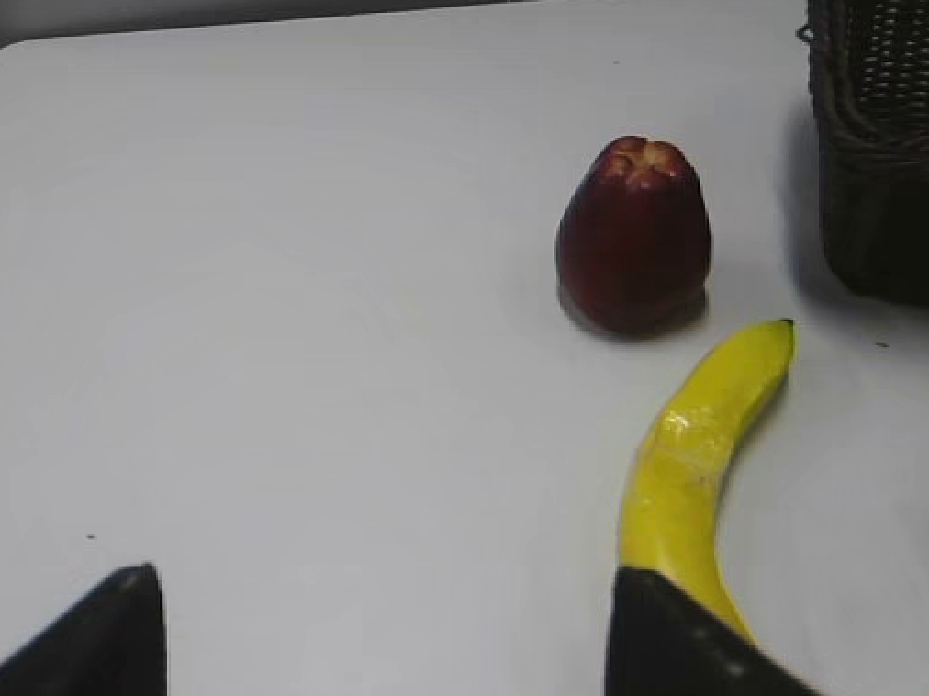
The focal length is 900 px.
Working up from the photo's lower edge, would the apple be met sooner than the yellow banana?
no
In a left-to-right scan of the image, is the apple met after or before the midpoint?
after
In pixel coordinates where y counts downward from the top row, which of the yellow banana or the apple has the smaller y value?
the apple
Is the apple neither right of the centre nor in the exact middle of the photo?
no
